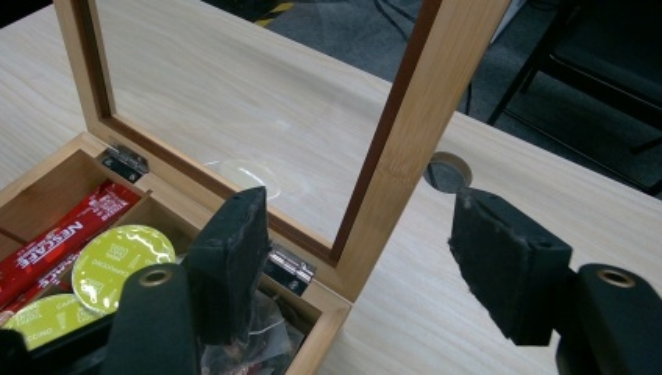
**What's the front-to-back distance from the spot at (x=578, y=222) to the spot at (x=495, y=130), relative to the camera?
(A) 5.7cm
(B) 2.4cm
(C) 3.7cm**
(A) 5.7cm

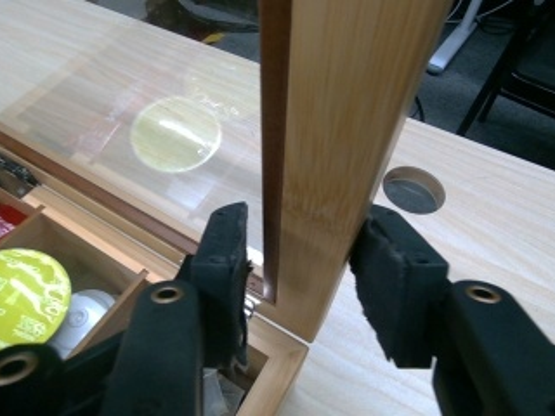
**What's the front-to-back distance from the spot at (x=356, y=35) to the spot at (x=30, y=288), relative to the camera?
(A) 4.6cm
(B) 11.3cm
(C) 7.2cm
(D) 3.0cm**
(B) 11.3cm

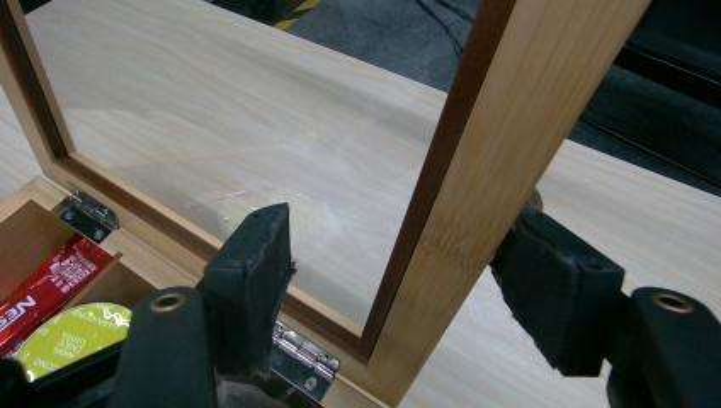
**What's the front-to-back distance from the spot at (x=556, y=327) to the spot at (x=325, y=293), relative to the camera?
(A) 2.3cm
(B) 17.6cm
(C) 4.5cm
(D) 8.9cm**
(B) 17.6cm

